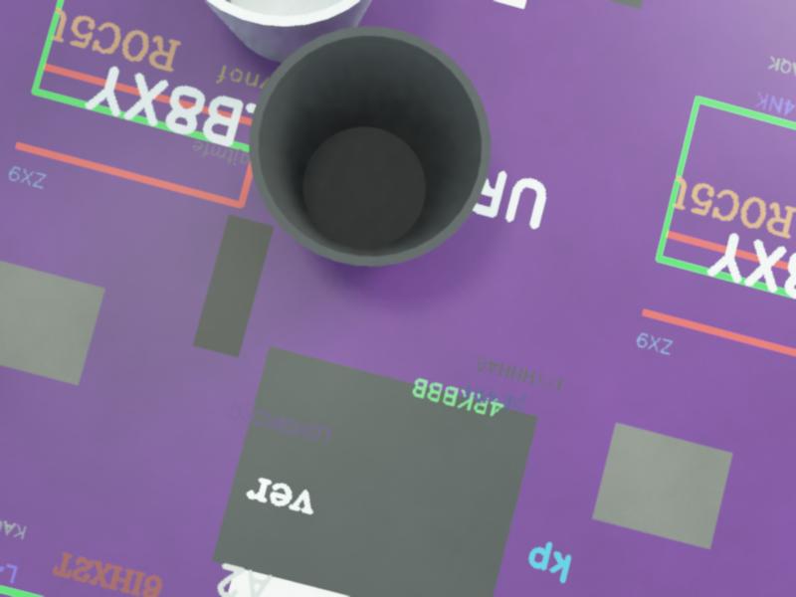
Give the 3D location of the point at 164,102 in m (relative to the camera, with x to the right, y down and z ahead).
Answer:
(-0.090, -0.076, 0.448)

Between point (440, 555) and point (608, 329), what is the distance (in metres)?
0.109

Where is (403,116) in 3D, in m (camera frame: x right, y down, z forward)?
(0.002, -0.067, 0.426)

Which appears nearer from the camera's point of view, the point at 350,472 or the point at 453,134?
the point at 453,134

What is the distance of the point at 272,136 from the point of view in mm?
380

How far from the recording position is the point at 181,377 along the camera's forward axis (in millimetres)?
442

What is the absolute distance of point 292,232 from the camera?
36.0 cm

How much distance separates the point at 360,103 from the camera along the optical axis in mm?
424

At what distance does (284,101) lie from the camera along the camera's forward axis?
0.379 metres

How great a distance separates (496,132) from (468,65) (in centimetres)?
2.9

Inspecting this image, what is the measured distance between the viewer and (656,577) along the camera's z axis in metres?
0.446

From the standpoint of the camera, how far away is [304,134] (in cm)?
42.2

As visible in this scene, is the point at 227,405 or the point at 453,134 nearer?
the point at 453,134

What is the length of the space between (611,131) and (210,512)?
215 mm

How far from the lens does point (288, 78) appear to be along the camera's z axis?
0.368 m

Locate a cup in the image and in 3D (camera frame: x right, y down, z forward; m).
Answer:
(369, 146), at (-0.011, -0.059, 0.447)

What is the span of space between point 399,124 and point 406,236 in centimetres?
4.3
